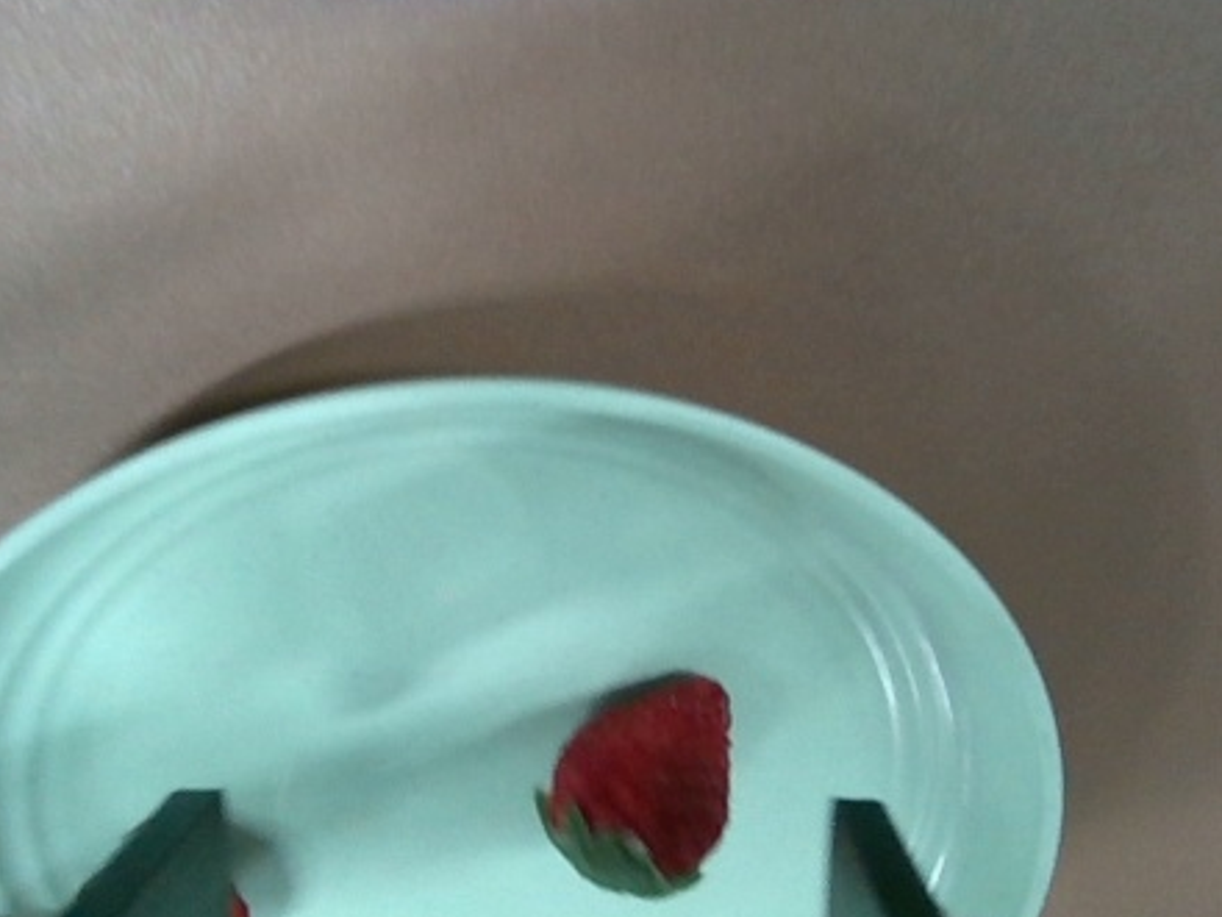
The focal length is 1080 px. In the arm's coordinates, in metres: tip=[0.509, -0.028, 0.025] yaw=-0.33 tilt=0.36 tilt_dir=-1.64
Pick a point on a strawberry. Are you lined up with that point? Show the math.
Strawberry: pixel (634, 810)
Where the gripper would land: (522, 749)
Gap right in the image ≈ 0.019 m
Gap up in the image ≈ -0.005 m
Image right, in the arm's axes = (cos(yaw), sin(yaw)) = (cos(-0.33), sin(-0.33)) = (0.946, -0.324)
Image up, in the arm's axes = (-sin(yaw), cos(yaw)) = (0.324, 0.946)
Move = gap right · image right + gap up · image up = 0.019 · (0.946, -0.324) + (-0.005) · (0.324, 0.946) = (0.016, -0.011) m
Goal = tip + move = (0.509, -0.028) + (0.016, -0.011) = (0.525, -0.039) m
Distance to move = √(0.016² + (-0.011)²) = 0.019 m
Lined up (within 0.02 m)? 0.019 < 0.02, so yes
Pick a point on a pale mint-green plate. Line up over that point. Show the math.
Pale mint-green plate: pixel (345, 607)
Where the gripper would land: (522, 749)
Gap right in the image ≈ -0.026 m
Gap up in the image ≈ 0.033 m
Image right, in the arm's axes = (cos(yaw), sin(yaw)) = (cos(-0.33), sin(-0.33)) = (0.946, -0.324)
Image up, in the arm's axes = (-sin(yaw), cos(yaw)) = (0.324, 0.946)
Move = gap right · image right + gap up · image up = -0.026 · (0.946, -0.324) + 0.033 · (0.324, 0.946) = (-0.014, 0.040) m
Goal = tip + move = (0.509, -0.028) + (-0.014, 0.040) = (0.495, 0.012) m
Distance to move = √((-0.014)² + 0.040²) = 0.042 m
Lined up before moving (within 0.02 m)? 0.042 ≥ 0.02, so no
